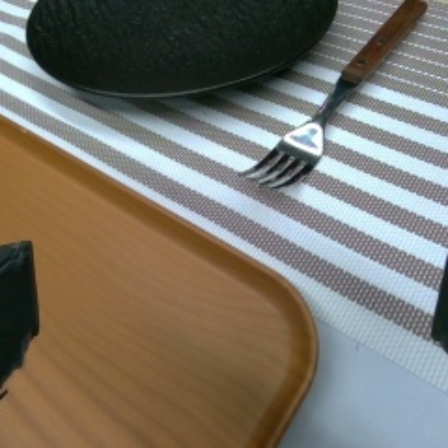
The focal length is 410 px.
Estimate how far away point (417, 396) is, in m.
0.143
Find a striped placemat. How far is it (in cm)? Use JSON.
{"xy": [432, 180], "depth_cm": 19.7}
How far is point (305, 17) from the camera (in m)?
0.256
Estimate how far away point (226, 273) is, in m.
0.172
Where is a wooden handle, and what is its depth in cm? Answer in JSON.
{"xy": [402, 23], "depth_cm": 25.7}
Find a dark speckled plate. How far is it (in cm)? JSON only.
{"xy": [148, 49], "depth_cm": 26.5}
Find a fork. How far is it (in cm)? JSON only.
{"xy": [286, 165], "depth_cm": 21.0}
